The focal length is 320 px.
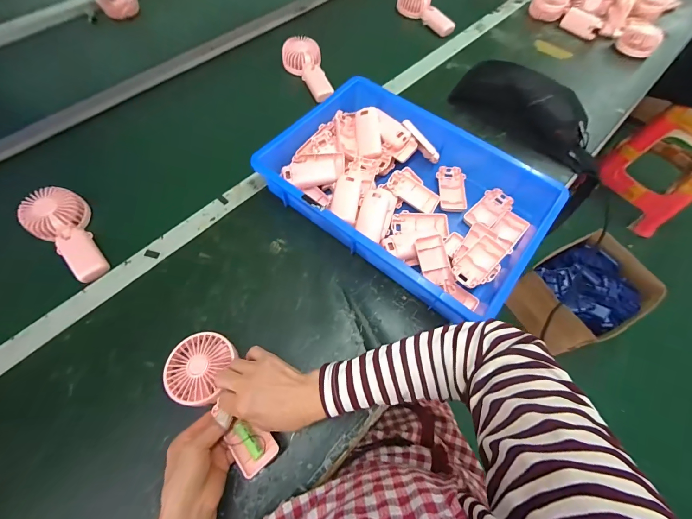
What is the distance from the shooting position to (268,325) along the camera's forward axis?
1.556 ft

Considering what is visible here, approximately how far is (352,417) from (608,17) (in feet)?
3.617

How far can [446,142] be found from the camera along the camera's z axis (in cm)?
58.8

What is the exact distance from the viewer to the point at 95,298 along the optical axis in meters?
0.471

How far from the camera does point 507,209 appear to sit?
1.822 feet

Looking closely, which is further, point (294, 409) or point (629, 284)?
point (629, 284)

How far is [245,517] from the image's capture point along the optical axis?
1.219 ft

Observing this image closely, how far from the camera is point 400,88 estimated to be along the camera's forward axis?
2.380 feet

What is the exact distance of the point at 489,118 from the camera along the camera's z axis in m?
0.687

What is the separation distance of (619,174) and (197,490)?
1734 millimetres

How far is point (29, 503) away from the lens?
14.29 inches

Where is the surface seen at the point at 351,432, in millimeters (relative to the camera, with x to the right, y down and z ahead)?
(7, 226, 414)

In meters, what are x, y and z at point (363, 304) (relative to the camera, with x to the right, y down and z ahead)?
(0.027, 0.070, 0.493)

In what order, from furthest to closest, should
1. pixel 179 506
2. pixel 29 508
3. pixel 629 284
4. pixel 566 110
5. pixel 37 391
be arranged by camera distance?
pixel 629 284
pixel 566 110
pixel 37 391
pixel 29 508
pixel 179 506

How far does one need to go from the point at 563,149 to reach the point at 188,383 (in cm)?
77.4

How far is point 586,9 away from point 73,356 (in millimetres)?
1285

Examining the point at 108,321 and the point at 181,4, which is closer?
the point at 108,321

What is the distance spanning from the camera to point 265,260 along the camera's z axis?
51.4cm

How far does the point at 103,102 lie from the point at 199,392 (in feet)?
2.144

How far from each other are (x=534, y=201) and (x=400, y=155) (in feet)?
0.795

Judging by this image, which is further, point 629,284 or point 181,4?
point 629,284

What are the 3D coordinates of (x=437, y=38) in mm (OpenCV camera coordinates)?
(239, -580, 832)

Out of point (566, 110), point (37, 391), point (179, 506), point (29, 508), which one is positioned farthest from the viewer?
point (566, 110)
